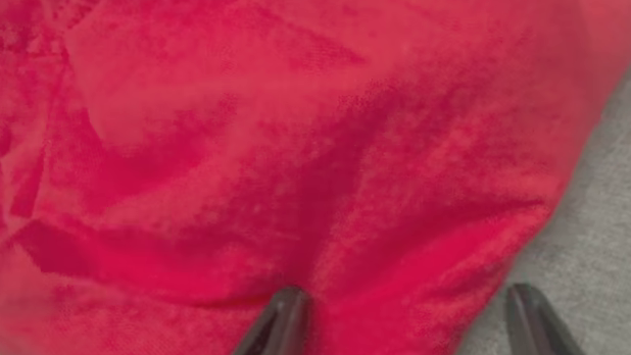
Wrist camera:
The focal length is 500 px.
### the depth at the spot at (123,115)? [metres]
The spot at (123,115) sits about 0.117 metres away.

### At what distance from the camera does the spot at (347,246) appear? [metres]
Looks like 0.100 metres.

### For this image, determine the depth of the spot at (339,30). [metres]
I'd estimate 0.101 metres.

